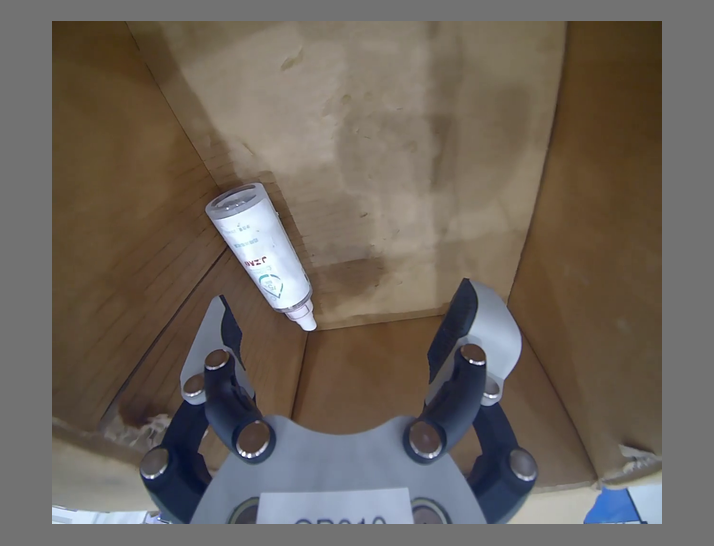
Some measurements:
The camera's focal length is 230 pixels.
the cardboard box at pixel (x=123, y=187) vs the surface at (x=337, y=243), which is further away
surface at (x=337, y=243)
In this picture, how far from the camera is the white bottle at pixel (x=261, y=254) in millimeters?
164
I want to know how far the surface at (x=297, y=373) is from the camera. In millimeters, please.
239
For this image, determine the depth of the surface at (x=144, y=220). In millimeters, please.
114
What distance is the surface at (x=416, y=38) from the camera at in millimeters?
110
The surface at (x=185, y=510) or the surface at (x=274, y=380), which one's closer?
surface at (x=185, y=510)
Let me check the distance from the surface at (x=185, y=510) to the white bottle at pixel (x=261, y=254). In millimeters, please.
132
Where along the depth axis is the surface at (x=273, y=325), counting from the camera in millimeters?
212
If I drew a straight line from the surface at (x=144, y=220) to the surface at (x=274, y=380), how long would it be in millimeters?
156
